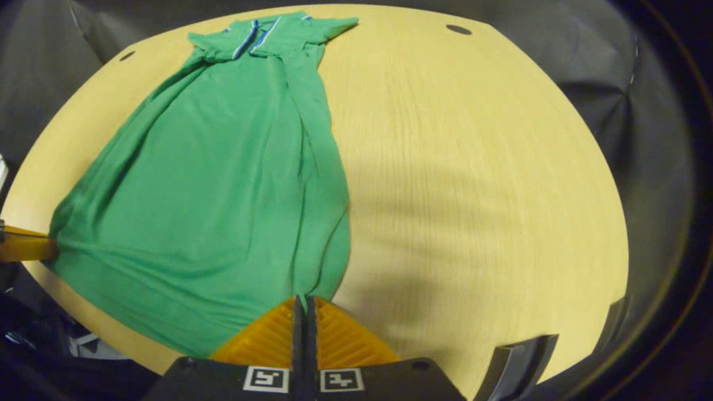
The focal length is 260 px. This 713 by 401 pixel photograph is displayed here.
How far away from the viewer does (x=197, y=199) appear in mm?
172

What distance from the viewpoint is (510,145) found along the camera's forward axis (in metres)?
0.22

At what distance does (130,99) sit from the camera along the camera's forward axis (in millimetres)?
243

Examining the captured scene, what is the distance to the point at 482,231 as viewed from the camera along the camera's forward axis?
172 millimetres

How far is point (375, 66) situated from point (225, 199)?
9.63 inches

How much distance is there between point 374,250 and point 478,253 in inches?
3.01

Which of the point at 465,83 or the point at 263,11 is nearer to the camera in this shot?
the point at 465,83

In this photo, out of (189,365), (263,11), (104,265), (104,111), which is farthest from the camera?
(263,11)

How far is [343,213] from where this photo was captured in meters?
0.17

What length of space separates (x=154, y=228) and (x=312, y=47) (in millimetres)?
309

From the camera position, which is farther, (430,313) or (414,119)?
(414,119)

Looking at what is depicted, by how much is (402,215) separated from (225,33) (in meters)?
0.47

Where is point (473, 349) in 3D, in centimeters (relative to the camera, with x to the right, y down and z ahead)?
(8.6, 11.2, 13.0)

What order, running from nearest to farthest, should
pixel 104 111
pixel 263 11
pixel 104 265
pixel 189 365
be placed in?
pixel 189 365, pixel 104 265, pixel 104 111, pixel 263 11

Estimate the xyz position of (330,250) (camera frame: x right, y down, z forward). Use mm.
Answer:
(-16, 36, 160)

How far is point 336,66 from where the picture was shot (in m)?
0.27

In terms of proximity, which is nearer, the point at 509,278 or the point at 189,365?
the point at 189,365

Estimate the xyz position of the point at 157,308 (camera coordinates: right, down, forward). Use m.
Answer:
(-0.137, 0.093, 0.125)

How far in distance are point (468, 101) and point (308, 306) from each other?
270mm

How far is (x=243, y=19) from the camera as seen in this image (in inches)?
15.47

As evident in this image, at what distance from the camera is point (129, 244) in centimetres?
14.4

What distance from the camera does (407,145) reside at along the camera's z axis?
0.681 ft

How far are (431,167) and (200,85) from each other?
0.28m
